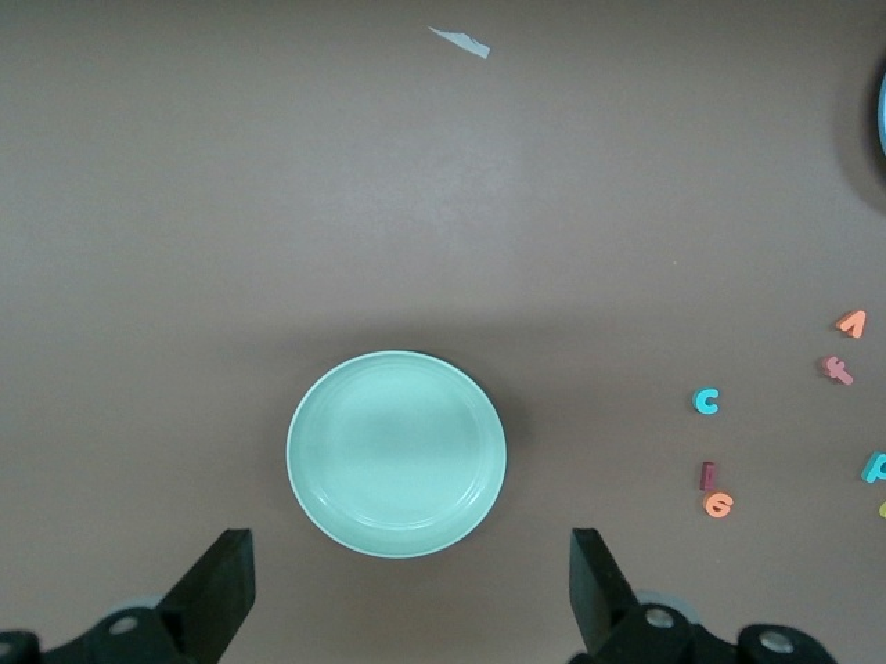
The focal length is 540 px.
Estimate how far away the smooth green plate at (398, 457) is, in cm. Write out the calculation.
Physical size ≈ 19.7 cm
Opposite edges: (287, 454), (505, 454)
Apparent size = 505 - 287 = 218 px
Distance from the camera = focal length × physical size / apparent size = 540 × 19.7 / 218 = 48.8 cm
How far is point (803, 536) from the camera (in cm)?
53.3
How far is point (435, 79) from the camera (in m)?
0.46
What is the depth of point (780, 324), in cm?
49.7
